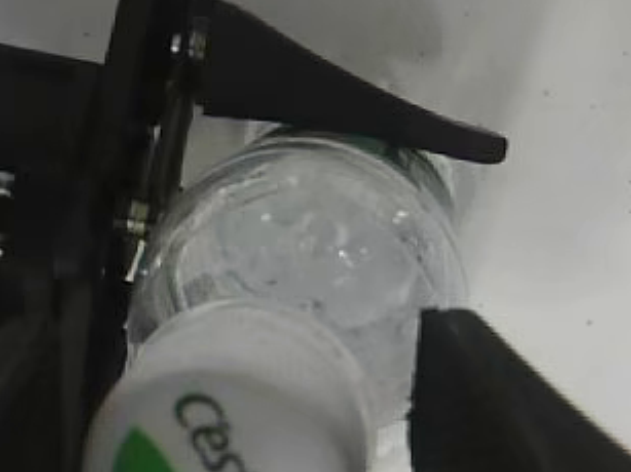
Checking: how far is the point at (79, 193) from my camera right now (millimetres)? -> The depth is 186 millimetres.
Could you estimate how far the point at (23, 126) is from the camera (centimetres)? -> Estimated at 19 centimetres.
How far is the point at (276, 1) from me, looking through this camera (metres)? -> Around 0.25 metres.
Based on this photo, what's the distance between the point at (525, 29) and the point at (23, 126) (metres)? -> Around 0.12 metres, point to point.
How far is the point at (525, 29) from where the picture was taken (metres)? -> I'd say 0.24 metres.
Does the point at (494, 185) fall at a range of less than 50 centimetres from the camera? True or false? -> True.
